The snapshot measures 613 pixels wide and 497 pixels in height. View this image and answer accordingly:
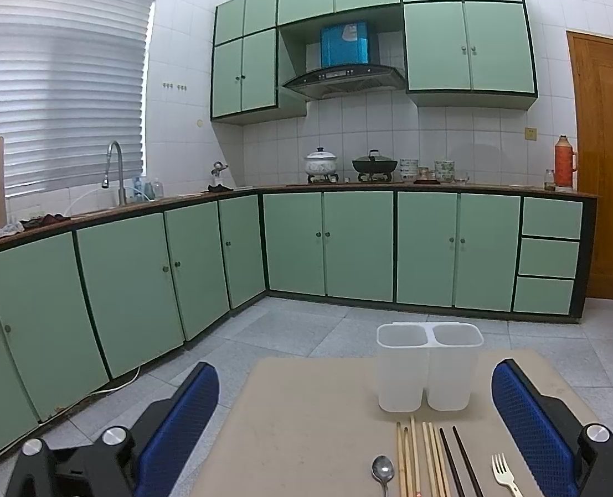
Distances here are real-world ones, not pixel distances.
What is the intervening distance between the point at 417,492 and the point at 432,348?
191mm

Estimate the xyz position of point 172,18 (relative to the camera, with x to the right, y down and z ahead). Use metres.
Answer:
(-1.060, -1.697, 1.949)

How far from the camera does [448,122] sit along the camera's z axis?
82.67 inches

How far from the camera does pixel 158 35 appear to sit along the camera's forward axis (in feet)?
6.185

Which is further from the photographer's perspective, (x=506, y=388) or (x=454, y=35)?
(x=454, y=35)

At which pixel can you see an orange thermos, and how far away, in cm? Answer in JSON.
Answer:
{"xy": [565, 163], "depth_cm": 150.2}

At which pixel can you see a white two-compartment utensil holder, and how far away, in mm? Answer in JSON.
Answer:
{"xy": [429, 368], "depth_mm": 421}

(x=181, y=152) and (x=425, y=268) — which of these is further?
(x=181, y=152)

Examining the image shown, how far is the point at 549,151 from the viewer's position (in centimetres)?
179.9

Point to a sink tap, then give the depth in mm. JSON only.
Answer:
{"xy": [122, 192], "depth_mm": 1748}

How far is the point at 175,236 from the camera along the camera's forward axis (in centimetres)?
162.8

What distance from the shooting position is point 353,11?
1810 millimetres

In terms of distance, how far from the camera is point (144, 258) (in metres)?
1.457

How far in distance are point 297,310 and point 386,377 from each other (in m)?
1.747

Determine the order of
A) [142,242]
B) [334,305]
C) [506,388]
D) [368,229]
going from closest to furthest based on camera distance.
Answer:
1. [506,388]
2. [142,242]
3. [368,229]
4. [334,305]

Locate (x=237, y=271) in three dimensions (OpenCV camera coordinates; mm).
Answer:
(-443, 144, 2130)

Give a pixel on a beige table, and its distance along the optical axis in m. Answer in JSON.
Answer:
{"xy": [288, 443], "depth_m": 0.409}

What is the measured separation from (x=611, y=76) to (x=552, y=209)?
130.2 cm

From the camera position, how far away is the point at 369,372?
56.8 centimetres

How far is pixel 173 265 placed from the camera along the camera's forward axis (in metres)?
1.616

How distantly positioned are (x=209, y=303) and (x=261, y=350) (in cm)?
43.6
